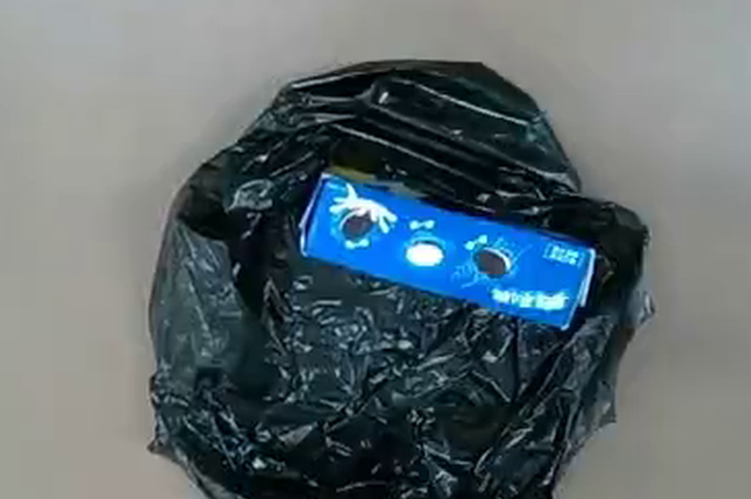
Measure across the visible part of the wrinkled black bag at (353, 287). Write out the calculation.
Actual size ≈ 32.0 cm
Edges: (223, 152), (552, 494)
Size in pixels = √((552 - 223)² + (494 - 152)²) = 475 px
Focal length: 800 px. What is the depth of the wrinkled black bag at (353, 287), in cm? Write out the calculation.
Distance = focal length · actual size / size in pixels = 800 · 32.0 / 475 = 53.9 cm
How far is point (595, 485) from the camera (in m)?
0.60
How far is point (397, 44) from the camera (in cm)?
51.8
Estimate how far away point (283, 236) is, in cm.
54.4
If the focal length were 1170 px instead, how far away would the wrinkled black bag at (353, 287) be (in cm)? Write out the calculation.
Distance = focal length · actual size / size in pixels = 1170 · 32.0 / 475 = 78.8 cm
